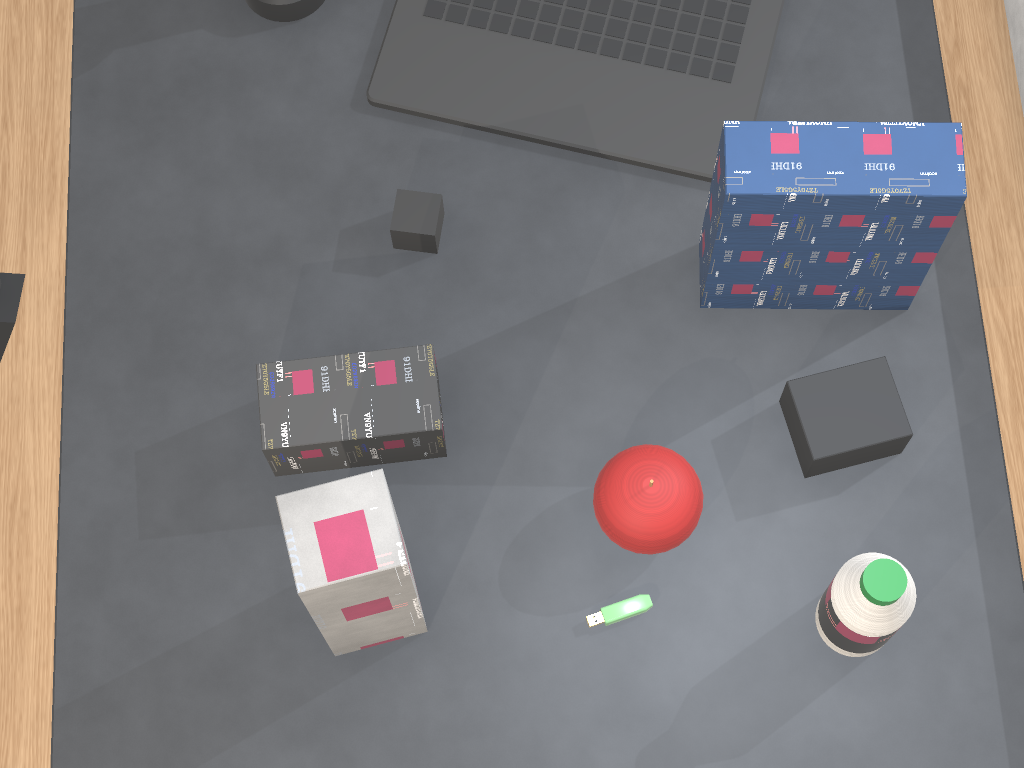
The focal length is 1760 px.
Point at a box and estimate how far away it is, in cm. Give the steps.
Location: (828, 213)
Opposite edges: (705, 214), (956, 216)
Apparent span = sqrt((956 - 705)**2 + (216 - 214)**2) = 251 px
Real span ~ 18.2 cm
Distance from the camera = focal length * real span / apparent span = 1760 * 18.2 / 251 = 127.6 cm
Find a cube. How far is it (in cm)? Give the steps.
Location: (417, 221)
Opposite edges: (413, 250), (420, 192)
Apparent span = sqrt((420 - 413)**2 + (250 - 192)**2) = 58 px
Real span ~ 4.7 cm
Distance from the camera = focal length * real span / apparent span = 1760 * 4.7 / 58 = 142.6 cm
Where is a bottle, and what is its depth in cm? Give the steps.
Location: (865, 604)
Opposite edges: (835, 577), (894, 633)
Apparent span = sqrt((894 - 835)**2 + (633 - 577)**2) = 81 px
Real span ~ 5.6 cm
Distance from the camera = focal length * real span / apparent span = 1760 * 5.6 / 81 = 121.7 cm
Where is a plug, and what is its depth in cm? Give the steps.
Location: (621, 610)
Opposite edges: (587, 622), (650, 600)
Apparent span = sqrt((650 - 587)**2 + (622 - 600)**2) = 67 px
Real span ~ 5.0 cm
Distance from the camera = focal length * real span / apparent span = 1760 * 5.0 / 67 = 131.3 cm
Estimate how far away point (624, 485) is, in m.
1.28
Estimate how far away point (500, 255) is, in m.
1.42
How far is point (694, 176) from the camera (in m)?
1.43
